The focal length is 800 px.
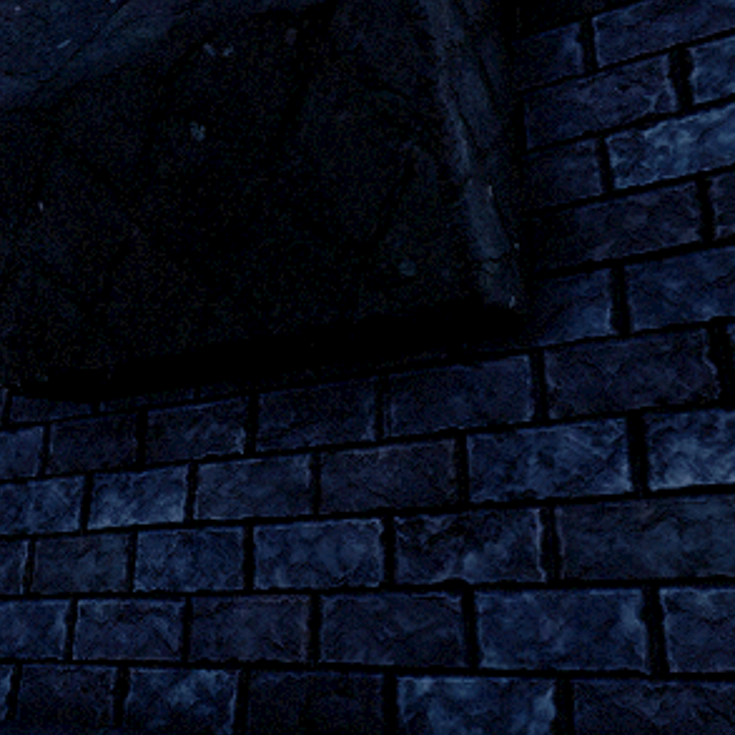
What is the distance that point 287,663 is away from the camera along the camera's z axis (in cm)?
190

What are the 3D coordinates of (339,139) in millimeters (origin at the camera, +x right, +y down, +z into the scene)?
(-49, -448, 1534)

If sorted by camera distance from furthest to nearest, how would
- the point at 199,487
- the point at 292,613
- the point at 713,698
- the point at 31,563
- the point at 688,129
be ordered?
the point at 31,563, the point at 199,487, the point at 292,613, the point at 688,129, the point at 713,698

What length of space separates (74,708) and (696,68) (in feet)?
6.85

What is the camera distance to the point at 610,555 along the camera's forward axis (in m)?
1.52

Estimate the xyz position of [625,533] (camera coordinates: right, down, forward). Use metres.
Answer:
(0.49, 0.30, 1.51)

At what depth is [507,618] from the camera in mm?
1622

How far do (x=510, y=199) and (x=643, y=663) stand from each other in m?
0.91

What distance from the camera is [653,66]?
5.18 feet

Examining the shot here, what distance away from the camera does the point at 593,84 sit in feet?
5.42

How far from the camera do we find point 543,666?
157 centimetres

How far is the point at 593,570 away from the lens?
5.04ft

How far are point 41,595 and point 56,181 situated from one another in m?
1.09

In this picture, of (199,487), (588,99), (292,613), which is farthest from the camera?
(199,487)

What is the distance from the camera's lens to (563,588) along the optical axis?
157cm

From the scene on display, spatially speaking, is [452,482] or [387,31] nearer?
[387,31]

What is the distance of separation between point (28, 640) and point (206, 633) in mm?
601

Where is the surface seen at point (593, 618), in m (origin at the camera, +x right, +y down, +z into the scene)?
(0.42, 0.45, 1.53)

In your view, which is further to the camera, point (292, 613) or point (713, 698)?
point (292, 613)

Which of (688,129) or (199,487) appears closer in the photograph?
(688,129)

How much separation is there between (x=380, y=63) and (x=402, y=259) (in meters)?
0.37

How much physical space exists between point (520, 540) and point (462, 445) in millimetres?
225

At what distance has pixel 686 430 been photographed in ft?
4.80
